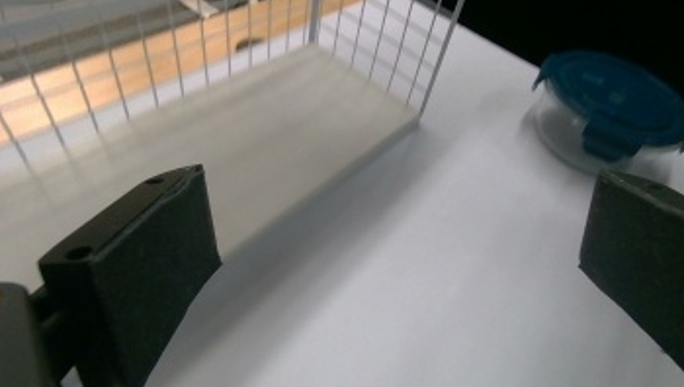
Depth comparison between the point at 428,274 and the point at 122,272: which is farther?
the point at 428,274
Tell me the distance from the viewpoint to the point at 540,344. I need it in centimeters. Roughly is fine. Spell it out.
twenty-nine centimetres
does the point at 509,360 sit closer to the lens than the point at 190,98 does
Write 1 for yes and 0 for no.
1
